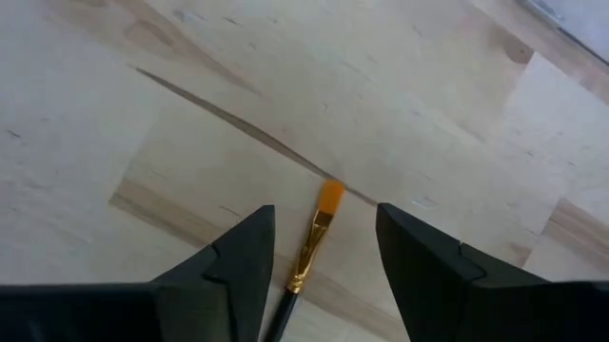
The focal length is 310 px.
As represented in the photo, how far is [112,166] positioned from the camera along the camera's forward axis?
4.12 inches

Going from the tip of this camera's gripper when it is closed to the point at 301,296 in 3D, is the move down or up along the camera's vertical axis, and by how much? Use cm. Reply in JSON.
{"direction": "down", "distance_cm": 3.0}

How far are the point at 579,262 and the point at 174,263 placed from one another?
0.553 feet

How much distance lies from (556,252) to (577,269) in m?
0.014

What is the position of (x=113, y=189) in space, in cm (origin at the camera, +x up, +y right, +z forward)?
(-0.7, -6.5, 10.5)

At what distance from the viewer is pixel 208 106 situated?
0.355ft

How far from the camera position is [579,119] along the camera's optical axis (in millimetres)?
130

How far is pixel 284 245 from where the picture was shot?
115 millimetres

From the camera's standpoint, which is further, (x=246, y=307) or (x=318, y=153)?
(x=318, y=153)

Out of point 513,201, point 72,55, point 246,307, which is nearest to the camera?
point 246,307

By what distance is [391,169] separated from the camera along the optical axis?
0.119 metres

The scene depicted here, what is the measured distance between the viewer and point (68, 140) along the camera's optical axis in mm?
102

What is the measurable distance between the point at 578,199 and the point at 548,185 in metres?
0.016

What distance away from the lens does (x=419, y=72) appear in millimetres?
119

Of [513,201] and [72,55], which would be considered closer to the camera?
[72,55]

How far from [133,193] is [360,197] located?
81 mm

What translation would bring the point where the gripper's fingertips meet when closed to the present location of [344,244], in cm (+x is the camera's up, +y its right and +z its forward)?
(-1.0, 0.5, 0.9)

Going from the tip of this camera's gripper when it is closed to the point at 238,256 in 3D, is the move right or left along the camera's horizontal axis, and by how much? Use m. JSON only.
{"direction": "left", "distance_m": 0.025}

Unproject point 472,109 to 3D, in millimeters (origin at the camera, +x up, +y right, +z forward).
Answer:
(24, 67, 123)

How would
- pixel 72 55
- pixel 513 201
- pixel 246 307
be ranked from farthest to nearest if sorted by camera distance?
1. pixel 513 201
2. pixel 72 55
3. pixel 246 307

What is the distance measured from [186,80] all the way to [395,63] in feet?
0.251

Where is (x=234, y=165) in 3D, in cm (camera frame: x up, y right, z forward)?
(0.1, -2.5, 11.1)

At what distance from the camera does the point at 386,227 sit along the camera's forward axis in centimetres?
9.5

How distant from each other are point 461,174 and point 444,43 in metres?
0.052

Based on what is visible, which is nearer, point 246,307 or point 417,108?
point 246,307

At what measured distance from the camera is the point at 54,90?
10.1cm

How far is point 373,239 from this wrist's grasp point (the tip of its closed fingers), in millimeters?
21
